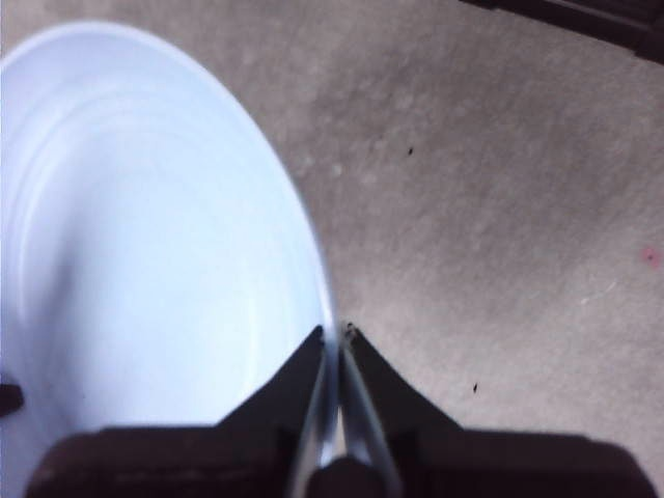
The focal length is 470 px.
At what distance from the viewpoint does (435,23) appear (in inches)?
12.37

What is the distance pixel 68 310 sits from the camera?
0.212 meters

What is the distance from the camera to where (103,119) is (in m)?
0.187

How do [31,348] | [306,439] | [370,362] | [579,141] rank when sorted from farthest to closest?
[579,141], [31,348], [370,362], [306,439]

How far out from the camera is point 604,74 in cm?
28.4

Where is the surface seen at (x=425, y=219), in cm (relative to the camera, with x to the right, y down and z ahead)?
(5.9, -1.9, 32.1)

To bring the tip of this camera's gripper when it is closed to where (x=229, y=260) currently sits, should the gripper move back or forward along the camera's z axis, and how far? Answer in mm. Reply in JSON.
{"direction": "forward", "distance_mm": 46}

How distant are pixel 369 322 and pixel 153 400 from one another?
17.2 centimetres

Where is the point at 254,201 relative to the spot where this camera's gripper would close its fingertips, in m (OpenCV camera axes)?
(-0.031, -0.043, 0.039)

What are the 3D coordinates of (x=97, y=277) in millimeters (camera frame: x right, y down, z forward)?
(-106, 13, 205)

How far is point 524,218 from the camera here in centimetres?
30.1

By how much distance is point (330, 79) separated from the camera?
0.339 m

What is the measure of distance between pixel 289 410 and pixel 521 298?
0.830 feet

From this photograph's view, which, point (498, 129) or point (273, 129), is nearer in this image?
point (498, 129)

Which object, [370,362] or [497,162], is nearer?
[370,362]

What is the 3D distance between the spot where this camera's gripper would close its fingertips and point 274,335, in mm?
47

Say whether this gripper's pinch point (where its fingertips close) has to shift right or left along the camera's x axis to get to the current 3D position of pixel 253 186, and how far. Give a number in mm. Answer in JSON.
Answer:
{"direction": "left", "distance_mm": 32}

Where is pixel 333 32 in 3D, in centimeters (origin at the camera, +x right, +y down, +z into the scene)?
(-0.5, -15.4, 33.7)

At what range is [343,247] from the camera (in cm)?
34.1

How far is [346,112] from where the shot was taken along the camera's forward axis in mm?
336

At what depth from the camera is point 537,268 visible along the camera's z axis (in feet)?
0.985

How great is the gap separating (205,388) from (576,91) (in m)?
0.270

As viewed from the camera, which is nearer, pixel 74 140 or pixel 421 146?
pixel 74 140

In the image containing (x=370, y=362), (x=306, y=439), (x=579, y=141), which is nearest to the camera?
(x=306, y=439)

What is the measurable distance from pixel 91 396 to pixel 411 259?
206mm

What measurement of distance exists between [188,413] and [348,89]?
240 mm

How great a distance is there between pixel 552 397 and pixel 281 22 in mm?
322
